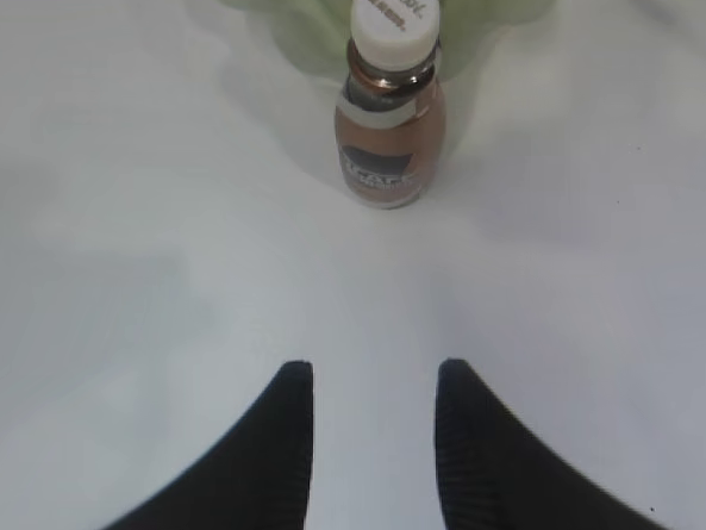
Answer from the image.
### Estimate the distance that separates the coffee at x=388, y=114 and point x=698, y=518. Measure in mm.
278mm

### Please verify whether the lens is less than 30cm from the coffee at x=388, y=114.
yes

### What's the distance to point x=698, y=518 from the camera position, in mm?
324mm

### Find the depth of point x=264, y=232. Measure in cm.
36.6cm

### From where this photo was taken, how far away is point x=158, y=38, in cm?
39.5cm

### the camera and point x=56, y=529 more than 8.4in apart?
yes

